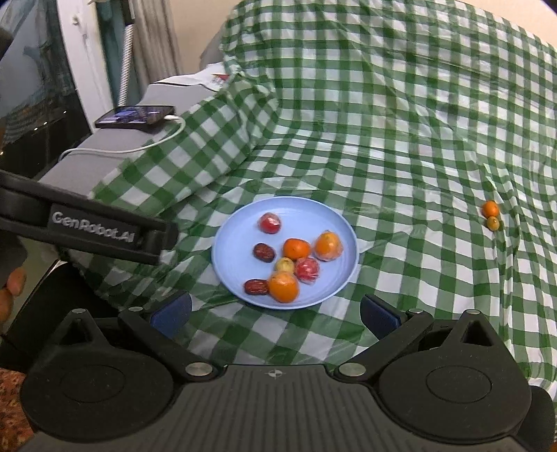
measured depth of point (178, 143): 408mm
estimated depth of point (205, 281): 336mm
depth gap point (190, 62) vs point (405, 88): 373mm
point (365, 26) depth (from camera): 480mm
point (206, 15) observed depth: 729mm
